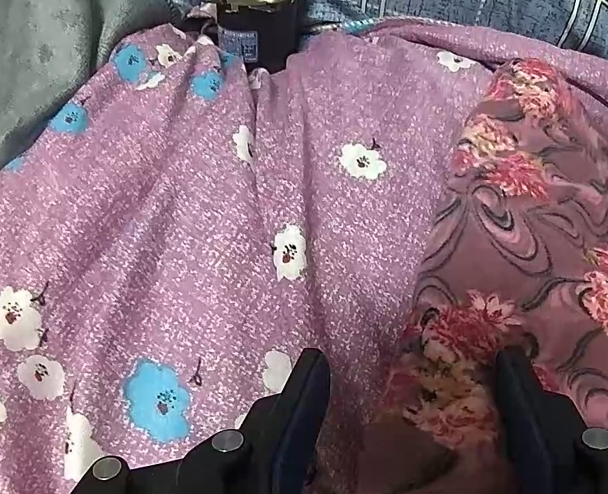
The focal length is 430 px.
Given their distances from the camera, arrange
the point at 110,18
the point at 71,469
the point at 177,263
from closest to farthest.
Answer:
the point at 71,469 → the point at 177,263 → the point at 110,18

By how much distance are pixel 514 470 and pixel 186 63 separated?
0.221 metres

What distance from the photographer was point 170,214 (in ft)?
0.496

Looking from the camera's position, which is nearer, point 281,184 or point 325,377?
point 325,377

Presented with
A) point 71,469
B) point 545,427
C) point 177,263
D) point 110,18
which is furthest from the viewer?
point 110,18

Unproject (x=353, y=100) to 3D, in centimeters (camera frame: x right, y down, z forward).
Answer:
(2.0, -6.7, 18.8)

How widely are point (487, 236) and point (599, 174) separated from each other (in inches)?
2.72

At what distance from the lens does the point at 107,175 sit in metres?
0.156

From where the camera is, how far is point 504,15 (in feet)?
0.739

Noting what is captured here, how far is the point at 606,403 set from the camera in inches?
3.65

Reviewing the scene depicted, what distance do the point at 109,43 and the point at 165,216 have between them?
13.4 centimetres

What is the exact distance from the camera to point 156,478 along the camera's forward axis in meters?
0.077

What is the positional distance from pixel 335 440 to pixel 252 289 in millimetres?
53

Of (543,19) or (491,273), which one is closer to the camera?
(491,273)

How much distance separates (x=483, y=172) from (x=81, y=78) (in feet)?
0.651

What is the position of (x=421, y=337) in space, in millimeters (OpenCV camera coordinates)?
(31, 25, 111)

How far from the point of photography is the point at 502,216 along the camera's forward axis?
0.132 meters

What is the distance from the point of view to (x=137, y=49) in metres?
0.210

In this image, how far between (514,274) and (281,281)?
7.3cm

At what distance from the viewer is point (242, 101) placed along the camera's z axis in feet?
0.625

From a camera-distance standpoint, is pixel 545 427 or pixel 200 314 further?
pixel 200 314

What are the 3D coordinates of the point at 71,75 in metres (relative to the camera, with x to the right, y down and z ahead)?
(-0.125, -0.084, 0.187)

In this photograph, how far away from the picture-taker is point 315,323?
0.132m
